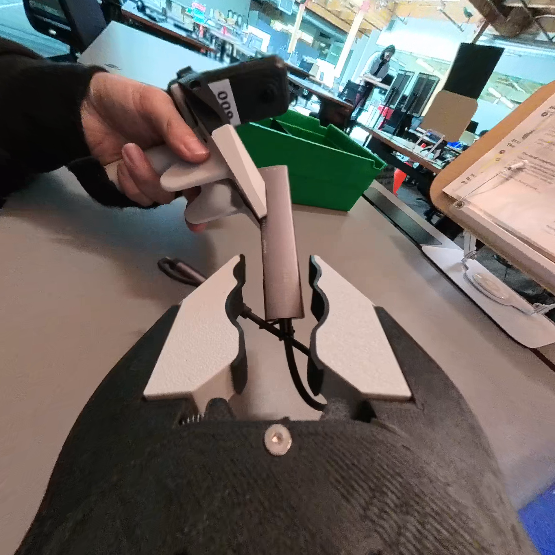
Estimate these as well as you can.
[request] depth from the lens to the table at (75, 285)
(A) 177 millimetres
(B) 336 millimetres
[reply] (A)
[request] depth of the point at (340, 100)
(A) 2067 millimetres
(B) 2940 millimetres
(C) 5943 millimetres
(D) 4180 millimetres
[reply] (B)
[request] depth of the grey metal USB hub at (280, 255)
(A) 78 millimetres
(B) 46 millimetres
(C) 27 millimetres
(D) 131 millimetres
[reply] (D)
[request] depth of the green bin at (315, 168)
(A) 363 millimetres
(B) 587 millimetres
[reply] (A)
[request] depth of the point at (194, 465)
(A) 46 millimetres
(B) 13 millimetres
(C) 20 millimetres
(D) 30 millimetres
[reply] (A)
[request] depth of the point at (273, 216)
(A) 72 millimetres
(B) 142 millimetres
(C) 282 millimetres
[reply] (B)
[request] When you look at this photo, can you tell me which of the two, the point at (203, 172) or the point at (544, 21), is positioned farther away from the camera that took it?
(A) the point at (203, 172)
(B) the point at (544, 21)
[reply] (B)
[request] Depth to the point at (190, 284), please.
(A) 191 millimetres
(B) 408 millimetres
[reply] (A)
